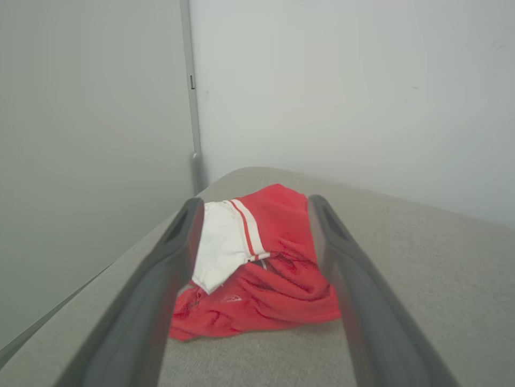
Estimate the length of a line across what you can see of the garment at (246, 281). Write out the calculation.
Real size ≈ 14.8 cm
Endpoints: (233, 200), (255, 329)
Size in pixels = √((255 - 233)² + (329 - 200)²) = 131 px
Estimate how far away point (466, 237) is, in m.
0.37
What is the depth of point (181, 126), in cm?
74.5
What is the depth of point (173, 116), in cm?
70.8
